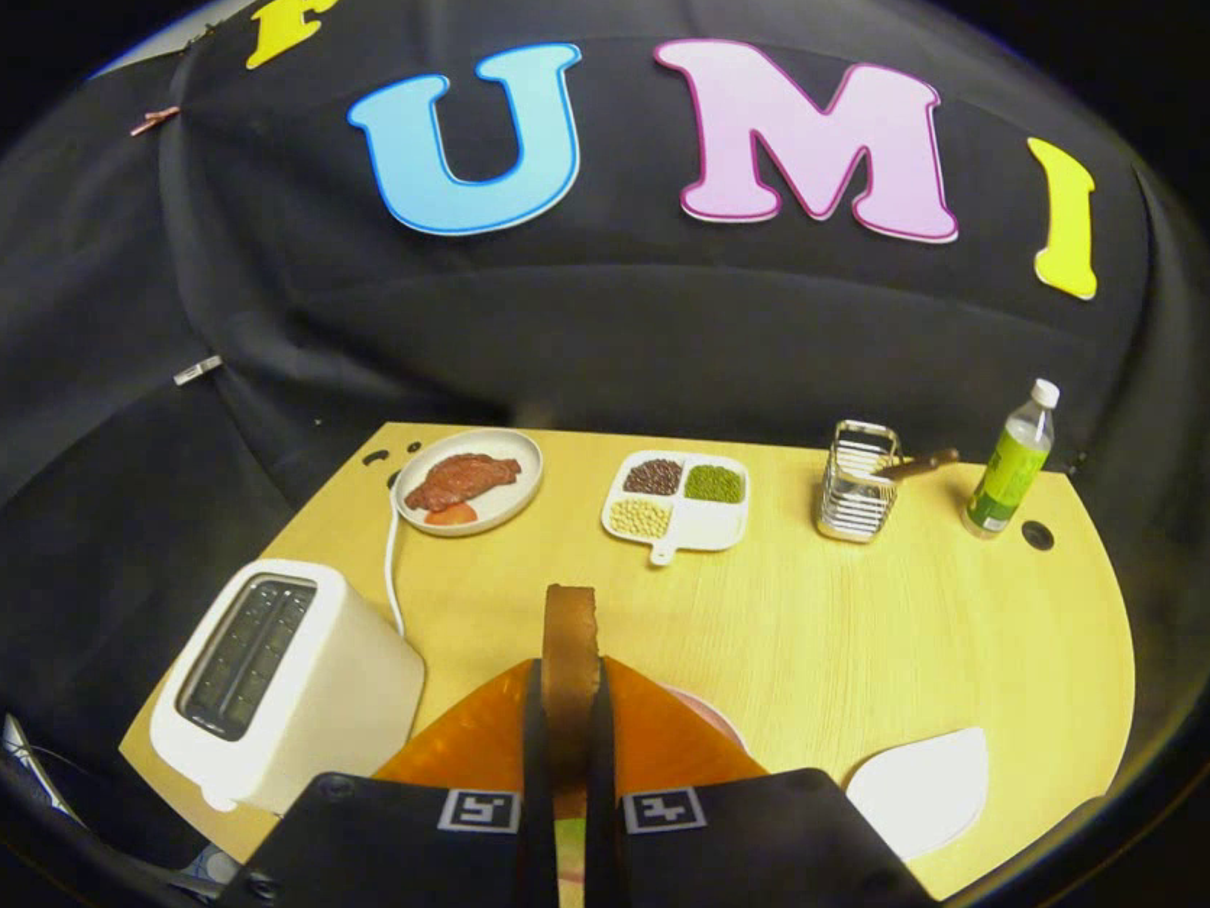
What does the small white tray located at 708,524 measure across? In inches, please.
6.4 inches

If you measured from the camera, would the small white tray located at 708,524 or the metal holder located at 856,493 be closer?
The metal holder

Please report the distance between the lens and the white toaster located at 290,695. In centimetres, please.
21.2 centimetres

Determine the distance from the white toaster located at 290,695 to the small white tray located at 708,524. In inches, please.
16.9 inches

